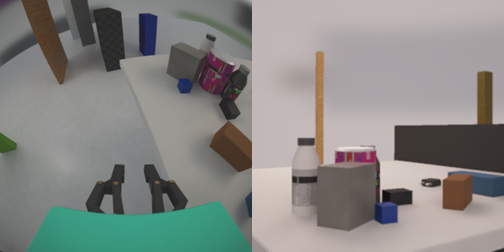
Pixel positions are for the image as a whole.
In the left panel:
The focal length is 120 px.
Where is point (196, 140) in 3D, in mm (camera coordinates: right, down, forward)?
(136, 29, 211)

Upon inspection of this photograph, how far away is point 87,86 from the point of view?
120.9 cm

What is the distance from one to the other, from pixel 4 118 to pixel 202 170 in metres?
2.06

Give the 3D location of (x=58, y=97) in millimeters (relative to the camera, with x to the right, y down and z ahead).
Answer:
(-729, -314, 1174)

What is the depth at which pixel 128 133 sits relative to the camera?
90.5 centimetres

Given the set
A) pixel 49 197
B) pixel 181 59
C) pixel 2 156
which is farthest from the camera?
pixel 2 156

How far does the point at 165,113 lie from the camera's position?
9.72 inches

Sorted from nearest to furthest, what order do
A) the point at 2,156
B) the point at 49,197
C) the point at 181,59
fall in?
the point at 181,59 → the point at 49,197 → the point at 2,156

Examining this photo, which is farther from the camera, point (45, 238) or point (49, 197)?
point (49, 197)

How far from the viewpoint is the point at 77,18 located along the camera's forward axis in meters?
1.34

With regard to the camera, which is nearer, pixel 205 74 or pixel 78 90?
pixel 205 74

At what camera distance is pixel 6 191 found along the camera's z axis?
65.6cm

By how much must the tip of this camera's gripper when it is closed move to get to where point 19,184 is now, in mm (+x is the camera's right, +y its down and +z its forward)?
(-953, 462, 562)

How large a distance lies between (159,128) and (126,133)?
2.233ft

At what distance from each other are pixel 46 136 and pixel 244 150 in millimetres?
1203

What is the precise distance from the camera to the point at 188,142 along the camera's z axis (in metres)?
0.21

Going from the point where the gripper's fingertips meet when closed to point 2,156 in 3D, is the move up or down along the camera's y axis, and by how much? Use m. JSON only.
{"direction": "down", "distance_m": 0.287}

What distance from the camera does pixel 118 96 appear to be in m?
1.10

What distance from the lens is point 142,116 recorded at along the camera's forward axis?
0.873 feet

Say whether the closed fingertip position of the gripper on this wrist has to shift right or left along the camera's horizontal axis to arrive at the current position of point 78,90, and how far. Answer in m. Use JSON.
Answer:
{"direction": "left", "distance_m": 0.509}

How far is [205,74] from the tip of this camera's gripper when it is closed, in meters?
0.28

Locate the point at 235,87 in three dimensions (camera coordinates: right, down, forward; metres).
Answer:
(0.268, -0.095, 0.205)

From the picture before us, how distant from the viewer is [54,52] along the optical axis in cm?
107.4

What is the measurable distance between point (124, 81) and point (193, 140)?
3.661 feet

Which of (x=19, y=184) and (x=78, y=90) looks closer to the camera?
(x=19, y=184)

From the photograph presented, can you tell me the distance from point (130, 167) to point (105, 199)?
0.891 feet

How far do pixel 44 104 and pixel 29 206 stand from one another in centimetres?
104.3
